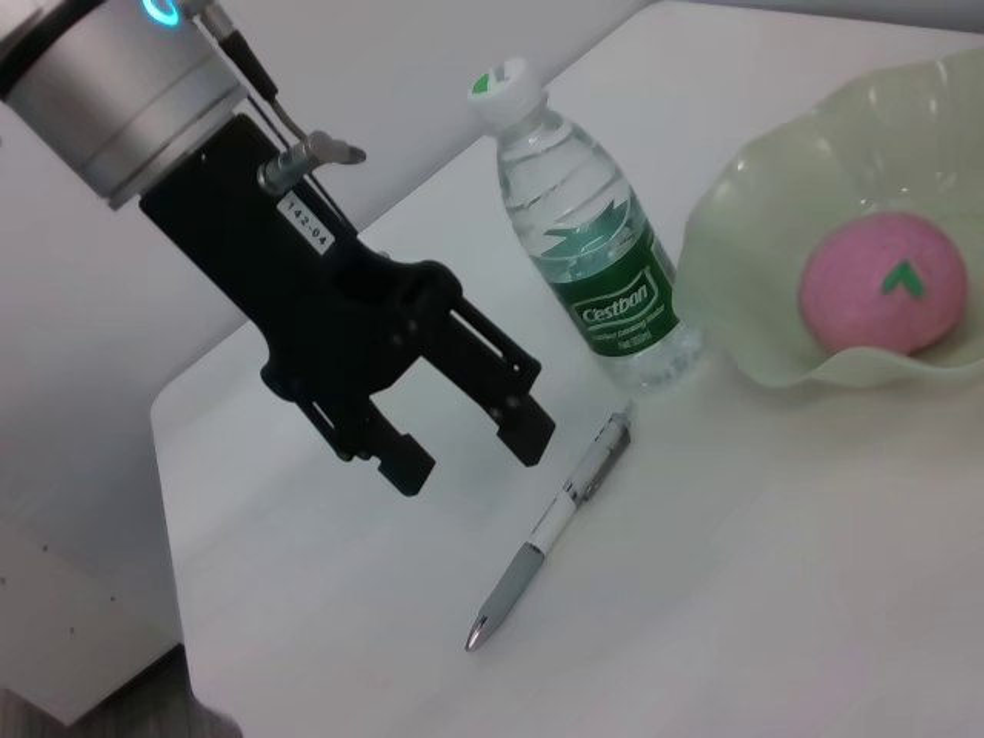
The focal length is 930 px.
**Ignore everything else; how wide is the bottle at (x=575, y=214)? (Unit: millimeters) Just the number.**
56

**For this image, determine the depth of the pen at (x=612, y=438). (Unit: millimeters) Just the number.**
464

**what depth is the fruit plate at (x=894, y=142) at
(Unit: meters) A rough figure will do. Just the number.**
0.48

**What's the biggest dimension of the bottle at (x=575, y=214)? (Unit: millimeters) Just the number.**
179

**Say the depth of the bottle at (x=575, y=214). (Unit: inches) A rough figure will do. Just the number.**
17

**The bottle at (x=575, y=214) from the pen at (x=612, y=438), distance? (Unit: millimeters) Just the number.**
114

